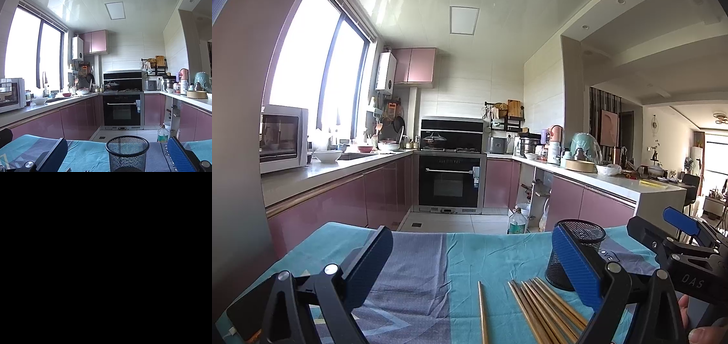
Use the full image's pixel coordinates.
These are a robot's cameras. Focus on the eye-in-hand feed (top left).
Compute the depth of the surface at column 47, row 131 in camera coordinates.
89.8 cm.
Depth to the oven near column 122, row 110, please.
Approximately 236.4 cm.
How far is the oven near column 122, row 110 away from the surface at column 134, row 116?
26.6 cm
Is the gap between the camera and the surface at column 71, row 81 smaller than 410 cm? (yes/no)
Yes
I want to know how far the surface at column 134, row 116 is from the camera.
231.6 cm.
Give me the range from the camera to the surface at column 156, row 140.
Roughly 174.9 cm.
